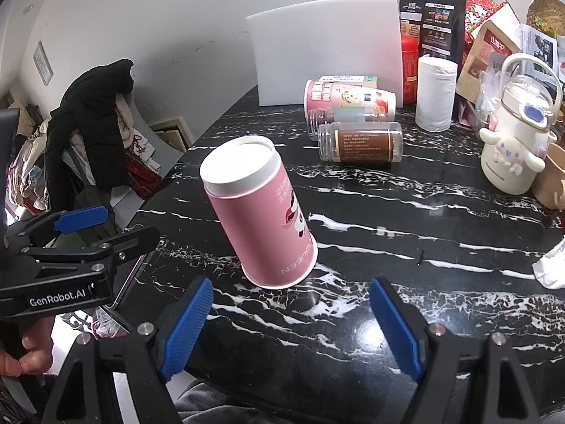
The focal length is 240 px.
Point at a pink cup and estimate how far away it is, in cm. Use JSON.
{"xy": [247, 186], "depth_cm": 15.9}
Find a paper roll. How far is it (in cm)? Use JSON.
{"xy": [435, 73], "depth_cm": 29.0}
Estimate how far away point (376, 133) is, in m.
0.302
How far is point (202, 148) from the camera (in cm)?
49.6
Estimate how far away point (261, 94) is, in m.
0.557
